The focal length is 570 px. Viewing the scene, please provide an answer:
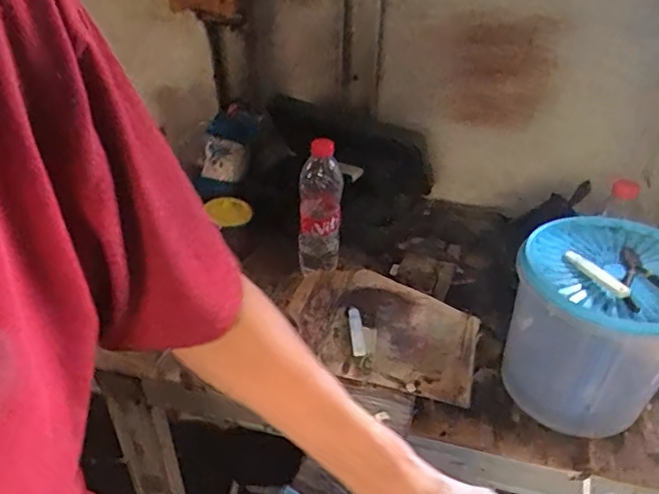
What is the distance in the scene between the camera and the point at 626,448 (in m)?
0.647

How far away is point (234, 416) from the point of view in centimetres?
75.0

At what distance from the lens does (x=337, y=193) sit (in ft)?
2.618

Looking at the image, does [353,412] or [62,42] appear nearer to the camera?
[62,42]

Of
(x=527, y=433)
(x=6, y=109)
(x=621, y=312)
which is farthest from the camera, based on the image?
(x=527, y=433)

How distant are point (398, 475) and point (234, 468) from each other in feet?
3.605

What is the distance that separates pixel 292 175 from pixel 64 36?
816 mm

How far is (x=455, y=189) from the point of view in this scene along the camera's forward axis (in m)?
1.244

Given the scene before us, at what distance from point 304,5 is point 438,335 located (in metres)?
0.626

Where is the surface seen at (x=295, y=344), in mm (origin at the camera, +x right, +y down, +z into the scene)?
(-26, 76, 434)

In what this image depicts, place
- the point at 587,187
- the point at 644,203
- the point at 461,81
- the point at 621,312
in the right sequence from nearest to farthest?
the point at 621,312, the point at 644,203, the point at 587,187, the point at 461,81

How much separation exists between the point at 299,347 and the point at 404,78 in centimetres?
78.2

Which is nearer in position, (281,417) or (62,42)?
(62,42)

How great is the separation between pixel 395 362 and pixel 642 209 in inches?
17.64

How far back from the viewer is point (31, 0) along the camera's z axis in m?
0.246

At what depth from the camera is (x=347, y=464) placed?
0.413m

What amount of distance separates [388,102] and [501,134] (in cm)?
23.1

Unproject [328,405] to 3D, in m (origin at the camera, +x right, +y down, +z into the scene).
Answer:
(0.000, 0.119, 0.418)

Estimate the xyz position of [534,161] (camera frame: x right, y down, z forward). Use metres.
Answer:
(0.383, -0.159, 1.075)

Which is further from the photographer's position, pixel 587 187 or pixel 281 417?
pixel 587 187

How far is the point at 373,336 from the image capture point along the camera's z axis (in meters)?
0.701

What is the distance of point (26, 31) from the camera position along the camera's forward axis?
247 mm

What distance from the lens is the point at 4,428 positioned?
28.5 cm
